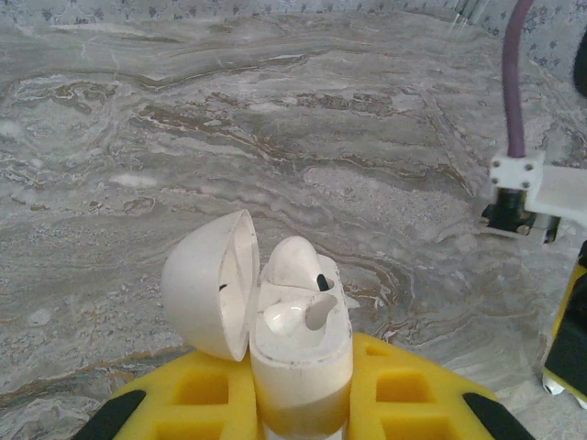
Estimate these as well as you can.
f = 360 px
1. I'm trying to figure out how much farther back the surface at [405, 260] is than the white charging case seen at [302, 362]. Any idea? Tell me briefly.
The gap is 21.7 cm.
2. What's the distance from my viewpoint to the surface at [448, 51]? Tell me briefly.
About 56.0 cm.
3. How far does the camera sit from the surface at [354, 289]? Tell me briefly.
Around 25.3 cm.
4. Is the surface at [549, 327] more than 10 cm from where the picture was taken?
Yes
